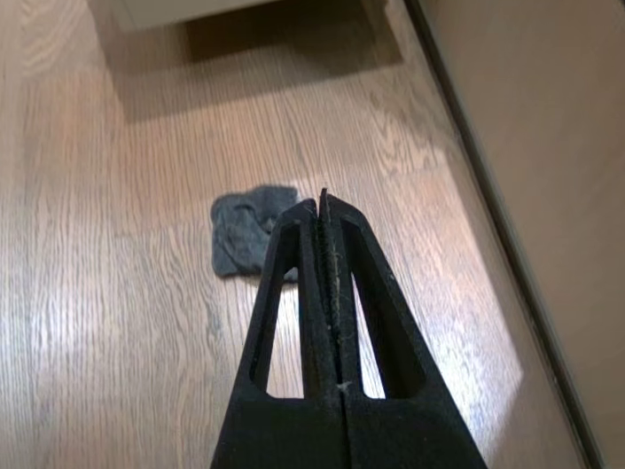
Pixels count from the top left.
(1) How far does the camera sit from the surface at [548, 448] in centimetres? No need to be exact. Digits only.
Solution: 66
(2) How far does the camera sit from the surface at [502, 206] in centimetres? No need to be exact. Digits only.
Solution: 73
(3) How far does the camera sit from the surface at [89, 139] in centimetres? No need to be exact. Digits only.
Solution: 84
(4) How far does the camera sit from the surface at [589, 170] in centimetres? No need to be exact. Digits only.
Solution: 53
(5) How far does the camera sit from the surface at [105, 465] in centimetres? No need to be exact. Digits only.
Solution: 66
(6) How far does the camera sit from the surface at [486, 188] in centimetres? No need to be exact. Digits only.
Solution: 77
